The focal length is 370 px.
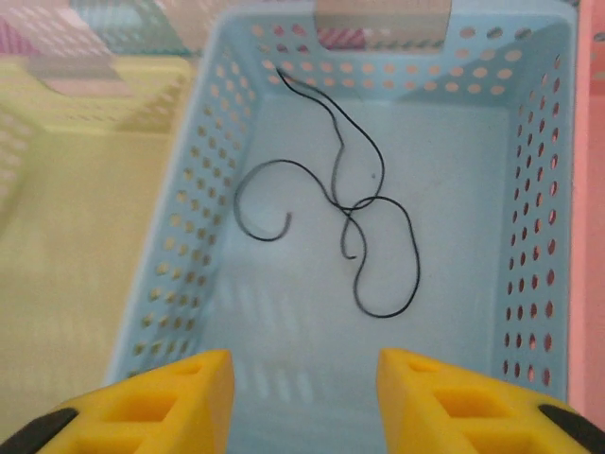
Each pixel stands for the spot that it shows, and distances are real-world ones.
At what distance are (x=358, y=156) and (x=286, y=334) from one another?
13.9 centimetres

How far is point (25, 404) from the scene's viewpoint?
282 millimetres

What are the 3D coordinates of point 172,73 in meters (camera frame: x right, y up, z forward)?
(-0.081, 0.100, 0.239)

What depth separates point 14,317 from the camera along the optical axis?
30.4cm

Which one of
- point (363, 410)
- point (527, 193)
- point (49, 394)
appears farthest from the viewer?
point (49, 394)

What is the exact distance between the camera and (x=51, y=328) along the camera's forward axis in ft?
0.97

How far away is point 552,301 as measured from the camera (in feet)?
0.55

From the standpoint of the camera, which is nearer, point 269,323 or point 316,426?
point 316,426

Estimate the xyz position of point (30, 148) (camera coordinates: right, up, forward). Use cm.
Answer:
(-24.4, 7.2, 33.5)

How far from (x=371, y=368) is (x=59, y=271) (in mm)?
262

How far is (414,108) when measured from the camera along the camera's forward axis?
279mm

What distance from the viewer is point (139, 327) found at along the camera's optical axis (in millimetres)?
200

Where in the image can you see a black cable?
(354, 209)

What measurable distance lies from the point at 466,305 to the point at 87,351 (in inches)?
10.90

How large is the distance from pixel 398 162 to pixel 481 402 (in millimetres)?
221

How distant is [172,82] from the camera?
0.25m

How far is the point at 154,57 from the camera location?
0.801 ft

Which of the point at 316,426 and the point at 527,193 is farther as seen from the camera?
the point at 316,426
